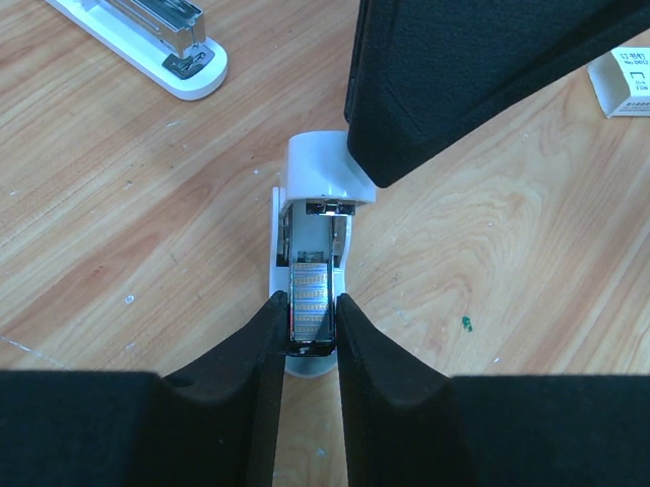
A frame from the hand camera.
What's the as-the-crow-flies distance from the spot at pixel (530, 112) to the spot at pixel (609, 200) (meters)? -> My estimate is 0.055 meters.
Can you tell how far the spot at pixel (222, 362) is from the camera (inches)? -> Roughly 3.4 inches from the viewpoint.
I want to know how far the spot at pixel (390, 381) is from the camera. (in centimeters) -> Approximately 7.7 centimeters.
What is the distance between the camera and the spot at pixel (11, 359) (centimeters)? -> Approximately 14.0 centimeters.
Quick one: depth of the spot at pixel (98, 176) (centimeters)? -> The camera is 16.7 centimeters from the spot at pixel (98, 176).
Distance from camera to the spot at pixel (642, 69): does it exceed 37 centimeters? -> No.
